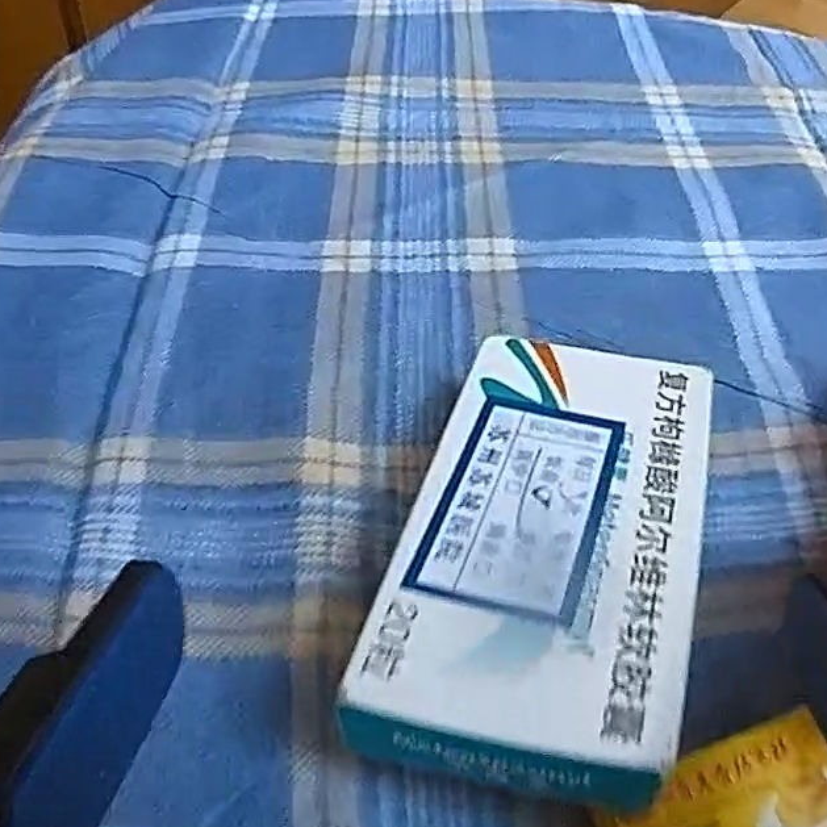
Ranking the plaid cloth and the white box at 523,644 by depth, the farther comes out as the plaid cloth.
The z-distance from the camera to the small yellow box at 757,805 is 0.11 m.
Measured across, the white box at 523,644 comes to 0.05 m.
